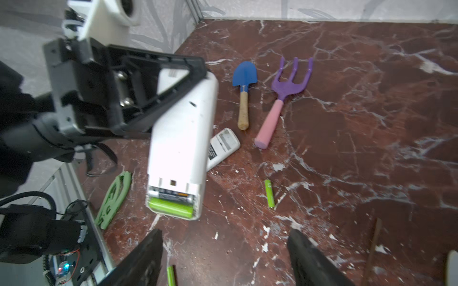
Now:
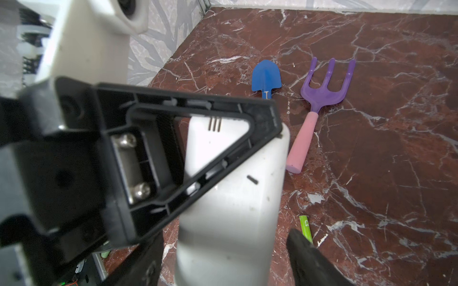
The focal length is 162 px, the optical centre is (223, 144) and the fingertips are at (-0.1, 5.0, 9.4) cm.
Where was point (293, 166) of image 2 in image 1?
[261, 142]
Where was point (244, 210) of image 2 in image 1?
[188, 122]
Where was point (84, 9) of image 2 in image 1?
[103, 10]
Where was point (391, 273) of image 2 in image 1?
[330, 217]
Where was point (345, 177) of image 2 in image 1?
[301, 149]
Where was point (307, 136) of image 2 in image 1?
[273, 119]
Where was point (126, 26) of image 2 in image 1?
[126, 21]
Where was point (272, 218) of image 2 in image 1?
[204, 128]
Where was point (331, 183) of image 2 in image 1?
[291, 154]
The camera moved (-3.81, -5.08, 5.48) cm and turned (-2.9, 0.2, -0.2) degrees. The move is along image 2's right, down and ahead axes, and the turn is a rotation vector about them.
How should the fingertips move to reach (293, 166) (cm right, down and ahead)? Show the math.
Same point in image 1: (261, 142)
Lens distortion: small
With the camera's turn undone = (261, 142) rotated by (2.9, -0.2, 0.2) degrees = (260, 134)
Disparity in x = 260 - 293 = -33 px
Pixels from centre = 260 - 223 = 37 px
Depth = (focal length * move right - pixels from centre * move ahead) / disparity = (162 * (-3.81) - 37 * 5.48) / (-33) = (-617.22 - 202.76) / (-33) = -819.98 / (-33) = 24.8 cm
Right of the camera = (x - centre x) * depth / focal length = (293 - 223) * 24.8 / 162 = 10.7 cm
Down from the camera = (y - centre y) * depth / focal length = (166 - 144) * 24.8 / 162 = 3.4 cm
From the fingertips = (right, down, depth) - fingertips = (10.7, 3.4, 24.8) - (-0.1, 5.0, 9.4) = (10.8, -1.6, 15.4) cm
Would the fingertips close on that exact spot? no
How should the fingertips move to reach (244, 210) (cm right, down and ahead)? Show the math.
Same point in image 1: (188, 122)
Lens distortion: small
With the camera's turn undone = (188, 122) rotated by (2.9, -0.2, 0.2) degrees = (187, 113)
Disparity in y = 113 - 210 = -97 px
Pixels from centre = 113 - 144 = -31 px
Depth = (focal length * move down - pixels from centre * move ahead) / disparity = (162 * (-5.08) - (-31) * 5.48) / (-97) = (-822.96 - (-169.88)) / (-97) = -653.08 / (-97) = 6.7 cm
Right of the camera = (x - centre x) * depth / focal length = (244 - 223) * 6.7 / 162 = 0.9 cm
Down from the camera = (y - centre y) * depth / focal length = (210 - 144) * 6.7 / 162 = 2.7 cm
From the fingertips = (right, down, depth) - fingertips = (0.9, 2.7, 6.7) - (-0.1, 5.0, 9.4) = (1.0, -2.3, -2.7) cm
Would the fingertips close on that exact spot? no
